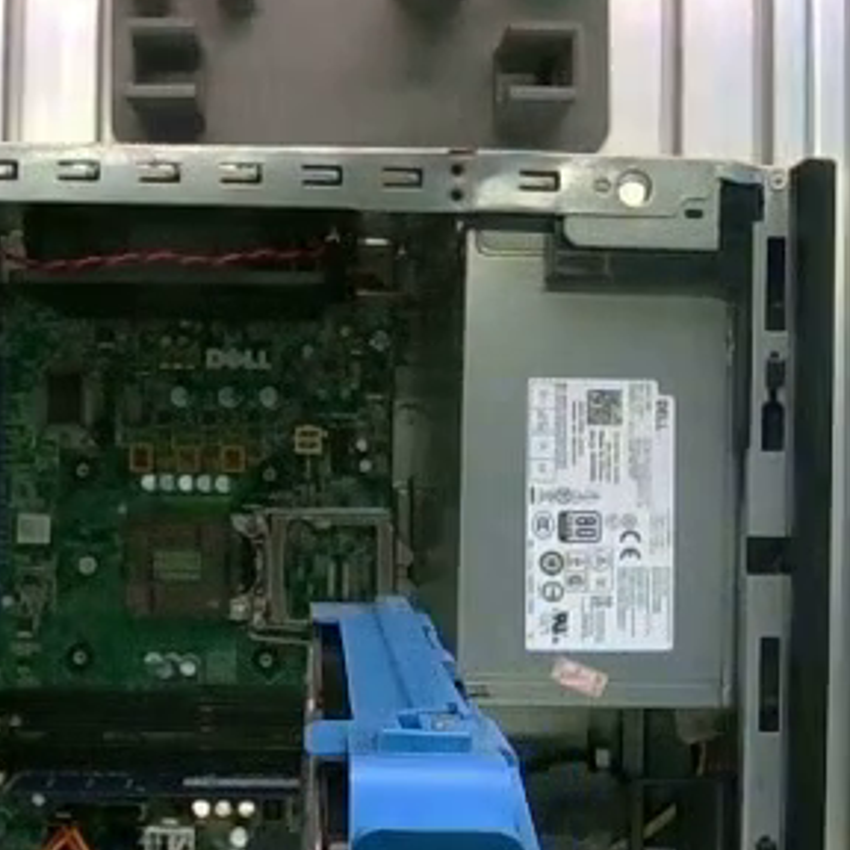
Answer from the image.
> Does the square chip at (175, 556) measure less than 9.5 cm from side to side? (yes/no)
Yes
